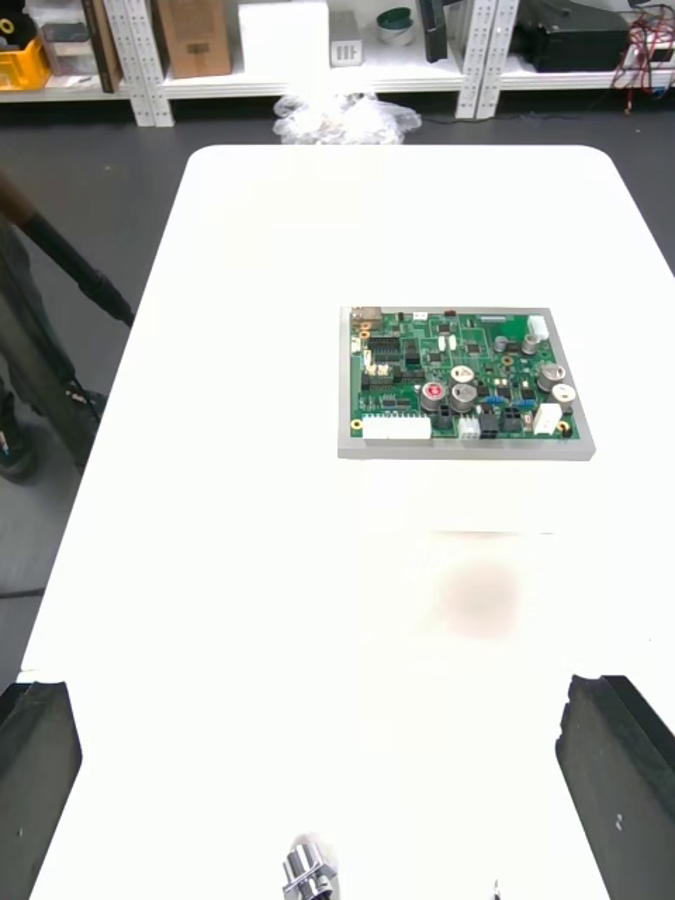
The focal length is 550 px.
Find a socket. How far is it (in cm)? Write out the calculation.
Position in the image: (310, 865)
Edge pixels: (284, 870), (335, 870)
Apparent span = 335 - 284 = 51 px
True span ≈ 3.6 cm
Depth = focal length * true span / apparent span = 550 * 3.6 / 51 = 38.8 cm
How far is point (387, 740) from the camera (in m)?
0.44
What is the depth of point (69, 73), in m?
2.28
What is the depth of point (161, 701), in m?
0.46
